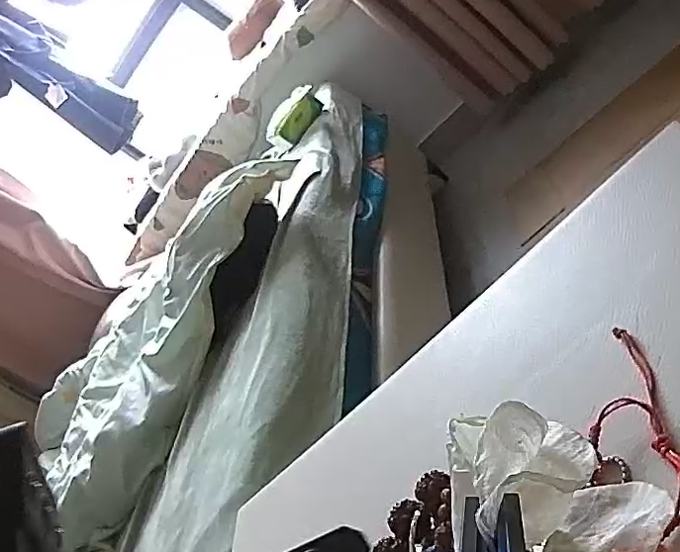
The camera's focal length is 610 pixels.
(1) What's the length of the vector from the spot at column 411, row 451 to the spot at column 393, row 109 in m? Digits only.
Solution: 1.61
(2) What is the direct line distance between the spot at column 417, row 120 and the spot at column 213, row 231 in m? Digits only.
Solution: 1.05
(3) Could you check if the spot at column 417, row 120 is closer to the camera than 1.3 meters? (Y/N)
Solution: N
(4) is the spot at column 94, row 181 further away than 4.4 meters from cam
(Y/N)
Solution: N
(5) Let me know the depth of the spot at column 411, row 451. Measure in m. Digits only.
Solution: 0.32
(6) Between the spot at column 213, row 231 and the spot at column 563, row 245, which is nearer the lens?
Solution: spot at column 563, row 245
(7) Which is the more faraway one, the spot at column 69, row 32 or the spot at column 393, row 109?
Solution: spot at column 69, row 32
